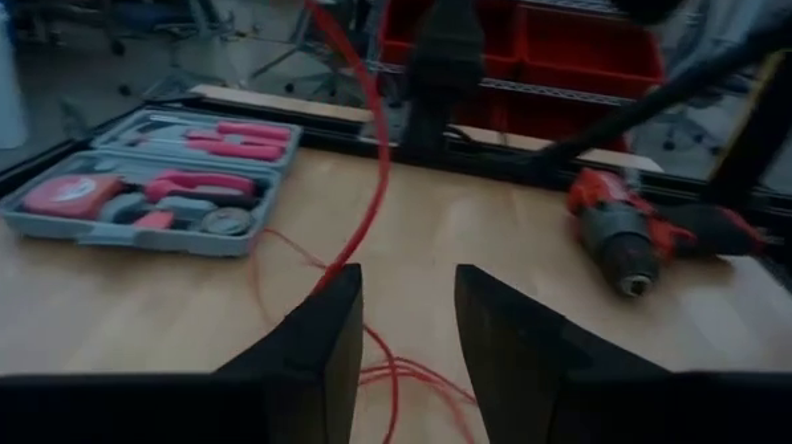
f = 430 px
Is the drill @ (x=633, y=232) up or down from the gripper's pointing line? down
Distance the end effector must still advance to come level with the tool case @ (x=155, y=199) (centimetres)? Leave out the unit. 26.8
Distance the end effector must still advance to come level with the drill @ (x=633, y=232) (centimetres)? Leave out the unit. 24.3
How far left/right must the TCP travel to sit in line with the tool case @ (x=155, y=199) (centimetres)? left by 20.4
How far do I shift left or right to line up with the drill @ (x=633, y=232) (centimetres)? right by 21.6
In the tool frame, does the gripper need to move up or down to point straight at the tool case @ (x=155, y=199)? down
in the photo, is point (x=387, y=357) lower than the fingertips yes
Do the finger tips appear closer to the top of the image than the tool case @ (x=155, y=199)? no
